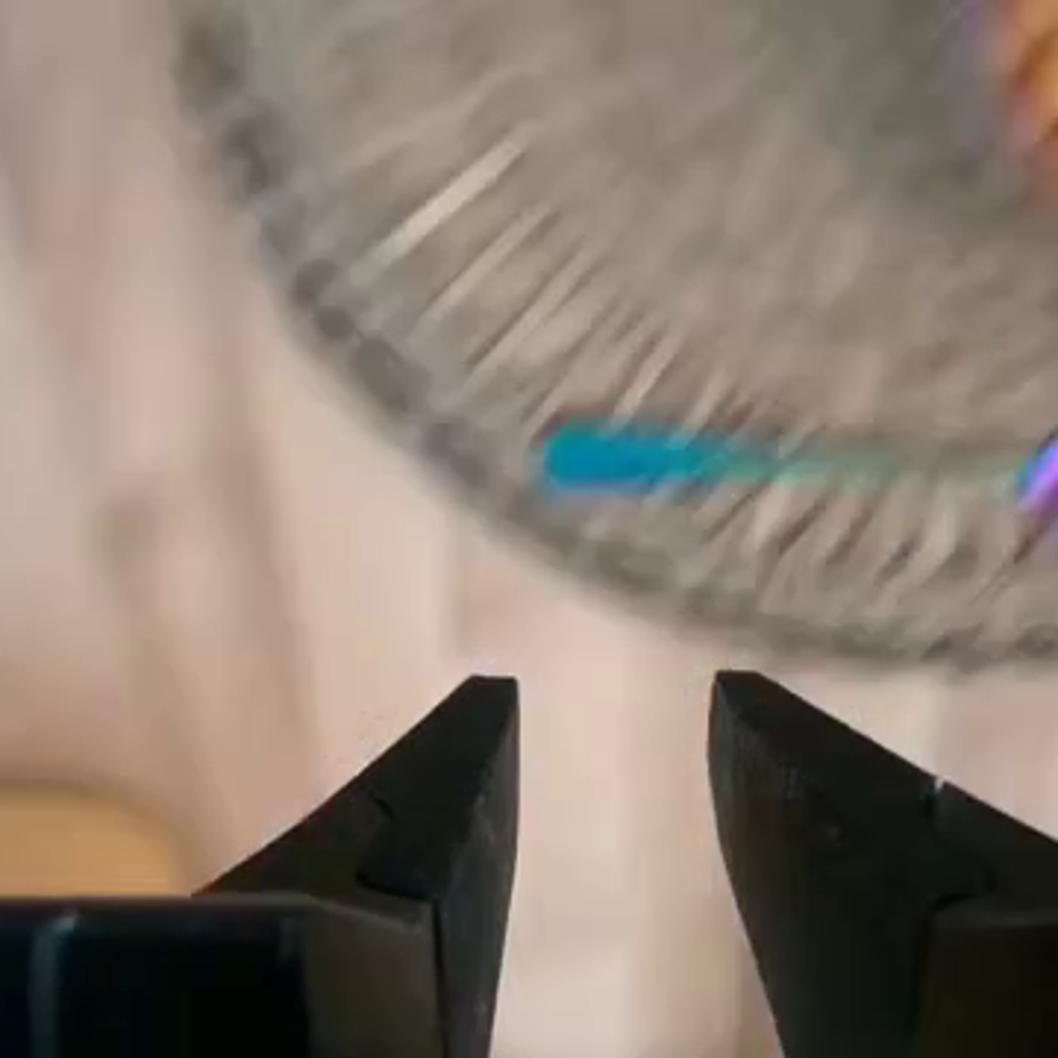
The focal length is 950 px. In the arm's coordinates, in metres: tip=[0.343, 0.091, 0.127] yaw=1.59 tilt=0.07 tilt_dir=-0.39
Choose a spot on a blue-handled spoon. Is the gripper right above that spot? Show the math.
Blue-handled spoon: pixel (868, 465)
Where the gripper would land: (598, 400)
Gap right in the image ~ 0.065 m
Gap up in the image ~ -0.015 m
Image right, in the arm's axes = (cos(yaw), sin(yaw)) = (cos(1.59), sin(1.59)) = (-0.019, 1.000)
Image up, in the arm's axes = (-sin(yaw), cos(yaw)) = (-1.000, -0.019)
Move = gap right * image right + gap up * image up = 0.065 * (-0.019, 1.000) + (-0.015) * (-1.000, -0.019) = (0.014, 0.065) m
Goal = tip + move = (0.343, 0.091) + (0.014, 0.065) = (0.357, 0.156) m
Distance to move = sqrt(0.014**2 + 0.065**2) = 0.066 m
Lined up (within 0.02 m)? 0.066 >= 0.02, so no
